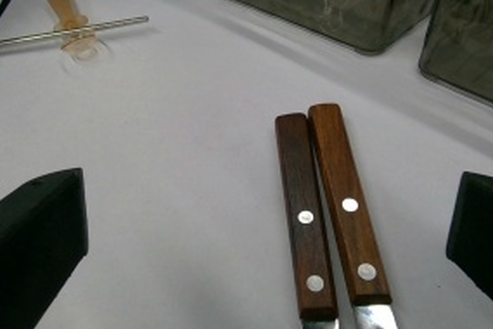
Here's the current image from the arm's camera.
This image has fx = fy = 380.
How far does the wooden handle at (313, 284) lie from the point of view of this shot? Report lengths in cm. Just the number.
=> 12.7
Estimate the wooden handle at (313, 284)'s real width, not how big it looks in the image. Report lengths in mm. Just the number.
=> 12
